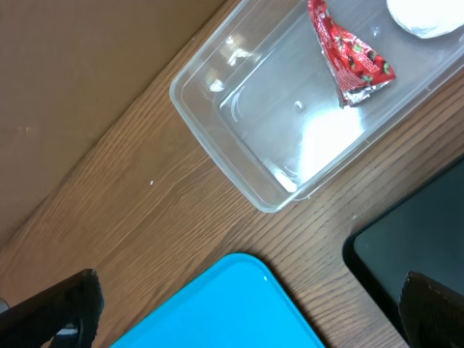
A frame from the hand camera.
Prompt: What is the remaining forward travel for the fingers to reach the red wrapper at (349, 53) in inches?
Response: approx. 12.6 inches

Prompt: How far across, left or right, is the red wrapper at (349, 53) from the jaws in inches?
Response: right: 4.5 inches

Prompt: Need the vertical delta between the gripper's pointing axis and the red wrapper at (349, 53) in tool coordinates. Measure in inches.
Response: up: 1.8 inches

